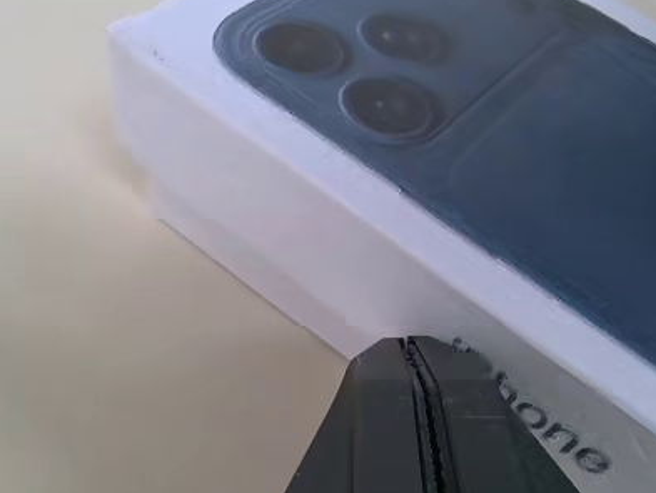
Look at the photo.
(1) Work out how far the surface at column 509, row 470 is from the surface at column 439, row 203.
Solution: 4.3 centimetres.
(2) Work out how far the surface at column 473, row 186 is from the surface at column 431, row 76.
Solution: 2.6 centimetres.
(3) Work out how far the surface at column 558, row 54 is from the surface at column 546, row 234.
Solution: 4.7 centimetres.
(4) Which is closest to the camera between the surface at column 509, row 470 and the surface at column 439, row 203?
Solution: The surface at column 509, row 470.
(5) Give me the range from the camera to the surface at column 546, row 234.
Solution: 9.6 centimetres.
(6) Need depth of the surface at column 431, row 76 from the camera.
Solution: 11.5 centimetres.
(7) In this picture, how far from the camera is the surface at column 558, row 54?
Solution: 12.6 centimetres.
